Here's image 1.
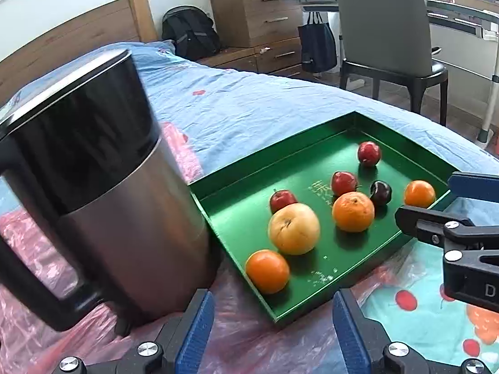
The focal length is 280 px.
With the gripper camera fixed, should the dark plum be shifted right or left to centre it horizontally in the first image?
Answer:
left
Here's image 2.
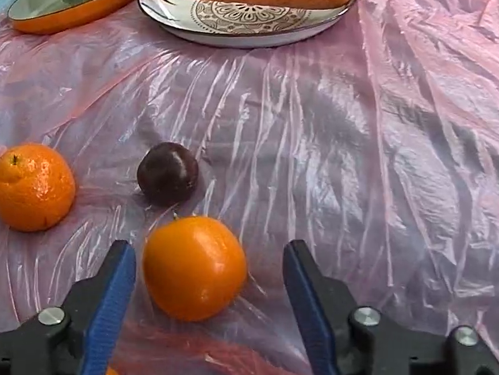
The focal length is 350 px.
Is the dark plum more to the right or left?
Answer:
left
